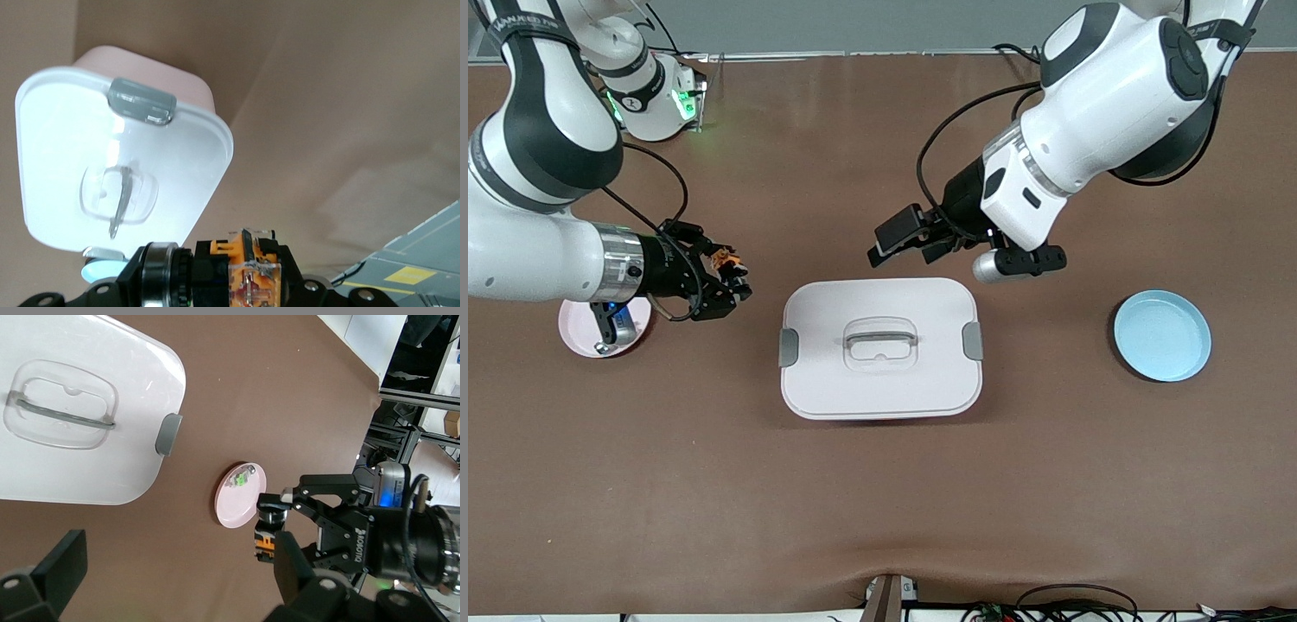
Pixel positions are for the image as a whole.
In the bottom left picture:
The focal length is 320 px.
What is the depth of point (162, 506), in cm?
70.1
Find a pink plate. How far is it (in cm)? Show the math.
Location: (231, 503)
Edges: (225, 526), (252, 463)
Span in pixels = √((252 − 225)² + (526 − 463)²) = 69 px
Real span ≈ 18.0 cm
Distance from the camera = focal length × real span ÷ span in pixels = 320 × 18.0 ÷ 69 = 83.5 cm
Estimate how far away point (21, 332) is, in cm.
32.7
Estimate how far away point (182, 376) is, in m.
0.46
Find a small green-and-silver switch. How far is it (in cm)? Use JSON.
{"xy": [243, 478], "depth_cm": 82.2}
